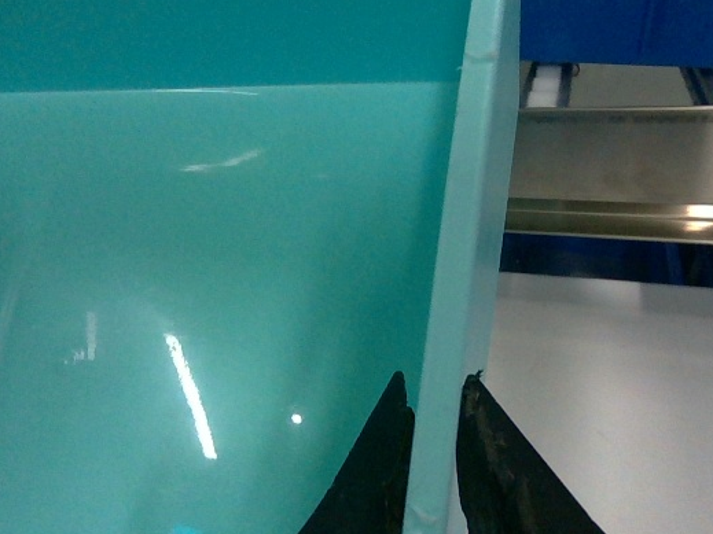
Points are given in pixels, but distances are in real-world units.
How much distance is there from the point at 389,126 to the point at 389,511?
5.25 inches

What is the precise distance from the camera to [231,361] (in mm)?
178

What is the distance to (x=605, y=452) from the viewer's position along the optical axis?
1.171 feet

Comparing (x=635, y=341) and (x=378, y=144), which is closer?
(x=378, y=144)

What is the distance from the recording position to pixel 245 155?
19.1cm

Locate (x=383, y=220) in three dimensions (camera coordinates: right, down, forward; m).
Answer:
(0.009, -0.015, 0.174)

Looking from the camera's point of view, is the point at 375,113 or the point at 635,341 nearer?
the point at 375,113

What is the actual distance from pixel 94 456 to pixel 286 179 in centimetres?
11.1

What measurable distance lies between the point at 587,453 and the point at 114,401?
0.984 ft

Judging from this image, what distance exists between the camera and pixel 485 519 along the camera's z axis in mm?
77

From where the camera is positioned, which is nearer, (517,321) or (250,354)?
(250,354)

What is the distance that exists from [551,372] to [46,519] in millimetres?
333

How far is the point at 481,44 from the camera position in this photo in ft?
0.21

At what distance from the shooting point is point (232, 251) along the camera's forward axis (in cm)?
18.6

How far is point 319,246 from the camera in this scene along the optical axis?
17.9cm

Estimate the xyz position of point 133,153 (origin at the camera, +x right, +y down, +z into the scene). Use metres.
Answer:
(-0.080, -0.041, 0.204)

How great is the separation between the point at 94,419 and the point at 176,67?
0.12m

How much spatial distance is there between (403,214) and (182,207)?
78 millimetres

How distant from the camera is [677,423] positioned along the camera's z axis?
362 mm

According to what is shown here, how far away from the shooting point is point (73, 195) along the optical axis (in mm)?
209

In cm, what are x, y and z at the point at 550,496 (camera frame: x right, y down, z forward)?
(2.5, 2.9, 7.0)
